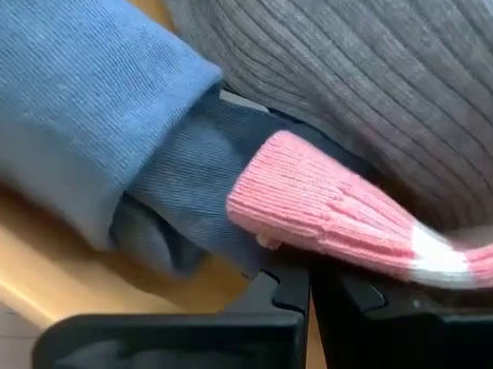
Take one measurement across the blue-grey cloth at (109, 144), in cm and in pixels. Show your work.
Real size ~ 5.3 cm
Edges: (65, 220), (174, 36)
Size in pixels = sqrt((174 - 65)**2 + (220 - 36)**2) = 214 px
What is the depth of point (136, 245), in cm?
9.4
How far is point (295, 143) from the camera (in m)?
0.088
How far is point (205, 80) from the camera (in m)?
0.087
